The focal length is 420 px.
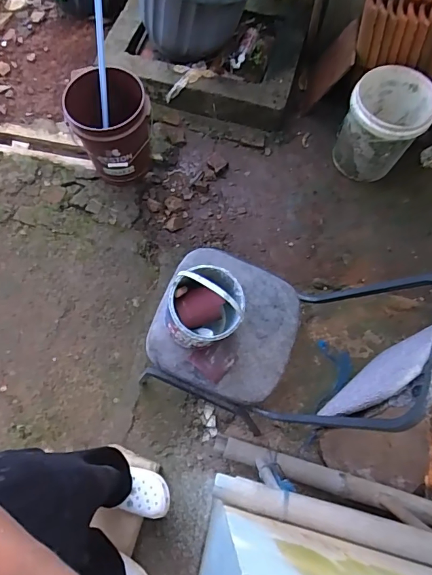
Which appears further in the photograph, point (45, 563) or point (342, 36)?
point (342, 36)

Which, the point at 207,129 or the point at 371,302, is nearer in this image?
the point at 371,302

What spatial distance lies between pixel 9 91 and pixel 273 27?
1.333m

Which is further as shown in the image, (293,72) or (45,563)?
(293,72)

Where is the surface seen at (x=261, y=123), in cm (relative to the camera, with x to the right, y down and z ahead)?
(20.9, -75.3, 191.2)

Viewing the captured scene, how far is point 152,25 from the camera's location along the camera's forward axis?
6.106 feet

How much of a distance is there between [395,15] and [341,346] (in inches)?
47.62

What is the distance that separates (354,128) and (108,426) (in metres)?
1.440

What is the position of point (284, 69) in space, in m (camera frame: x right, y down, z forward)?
(0.308, -0.990, 1.893)

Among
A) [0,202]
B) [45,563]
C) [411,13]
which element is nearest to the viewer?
[45,563]

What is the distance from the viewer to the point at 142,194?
5.935 ft

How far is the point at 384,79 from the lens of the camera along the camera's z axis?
165.0 centimetres

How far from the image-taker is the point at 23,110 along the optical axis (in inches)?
77.08

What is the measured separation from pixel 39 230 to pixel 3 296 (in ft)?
1.009

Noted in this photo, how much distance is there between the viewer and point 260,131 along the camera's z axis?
192.8cm

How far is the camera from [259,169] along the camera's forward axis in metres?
1.911

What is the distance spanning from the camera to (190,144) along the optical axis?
6.223ft

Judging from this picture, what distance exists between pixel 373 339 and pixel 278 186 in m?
0.768

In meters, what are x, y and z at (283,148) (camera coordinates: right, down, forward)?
(0.310, -0.643, 1.933)

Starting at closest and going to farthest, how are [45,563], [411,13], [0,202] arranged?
[45,563]
[411,13]
[0,202]

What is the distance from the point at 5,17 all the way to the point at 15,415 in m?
2.038

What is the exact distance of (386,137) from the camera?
1583mm

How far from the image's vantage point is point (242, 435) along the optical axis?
152.3 cm
